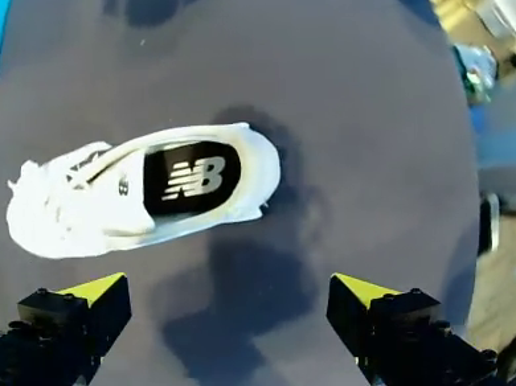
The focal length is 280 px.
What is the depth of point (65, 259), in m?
0.28
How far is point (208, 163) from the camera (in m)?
0.23
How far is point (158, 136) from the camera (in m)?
0.19
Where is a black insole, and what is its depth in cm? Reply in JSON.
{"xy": [189, 179], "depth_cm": 23.4}
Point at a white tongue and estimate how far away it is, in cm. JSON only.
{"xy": [119, 187], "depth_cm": 18.0}
